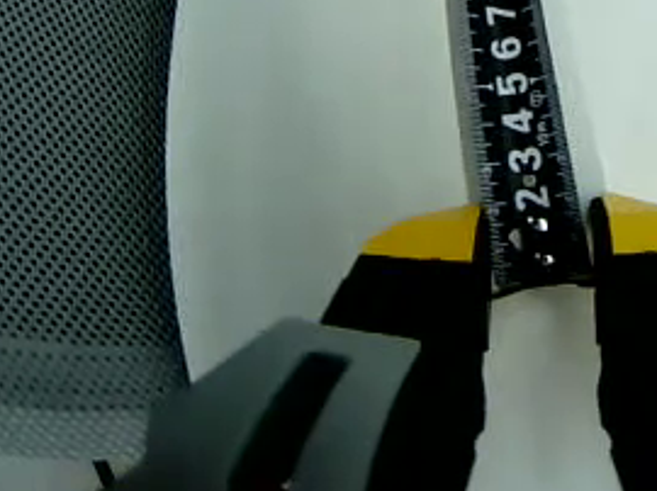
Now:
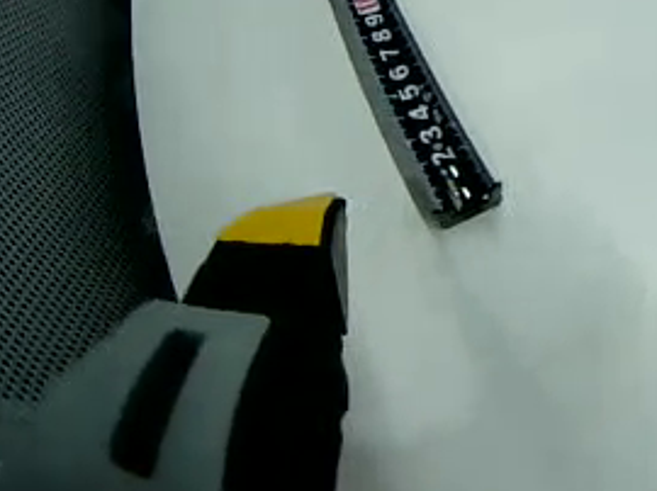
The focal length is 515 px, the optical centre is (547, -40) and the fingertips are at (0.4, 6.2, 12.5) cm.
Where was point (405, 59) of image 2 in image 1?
[518, 24]
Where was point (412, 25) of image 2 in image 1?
out of view
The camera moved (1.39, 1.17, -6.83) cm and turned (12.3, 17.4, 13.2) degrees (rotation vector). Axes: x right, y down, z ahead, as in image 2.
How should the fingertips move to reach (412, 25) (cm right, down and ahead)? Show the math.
Match in image 1: out of view, so can't triangulate
Depth ≈ 22.2 cm
Right of the camera ≈ -6.0 cm
Down from the camera ≈ 2.9 cm
From the fingertips = (right, down, depth) - fingertips = (-6.0, 2.9, 22.2) - (0.4, 6.2, 12.5) = (-6.4, -3.3, 9.7) cm
Is that point where the fingertips would close? no
